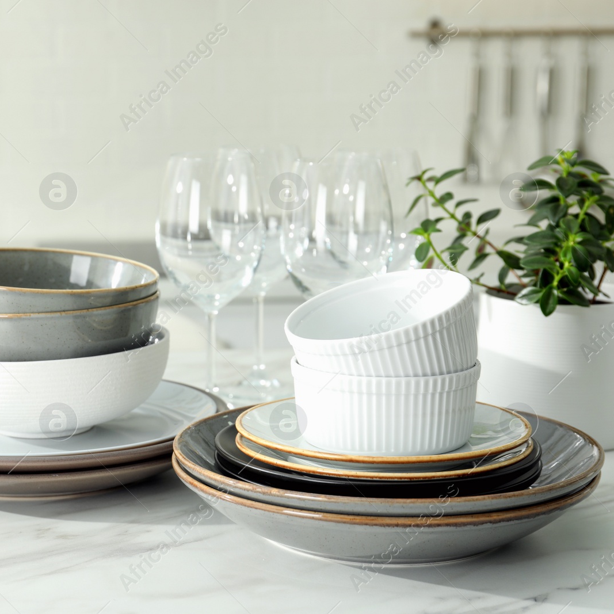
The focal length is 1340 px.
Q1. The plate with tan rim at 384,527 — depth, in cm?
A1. approx. 77.3 cm

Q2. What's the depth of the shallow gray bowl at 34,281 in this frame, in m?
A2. approx. 1.075 m

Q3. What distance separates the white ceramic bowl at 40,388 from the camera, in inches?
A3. approx. 35.8 in

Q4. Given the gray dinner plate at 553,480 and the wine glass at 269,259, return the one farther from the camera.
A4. the wine glass

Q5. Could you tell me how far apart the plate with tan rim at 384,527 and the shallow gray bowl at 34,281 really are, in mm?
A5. approx. 409 mm

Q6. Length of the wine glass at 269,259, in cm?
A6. approx. 23.3 cm

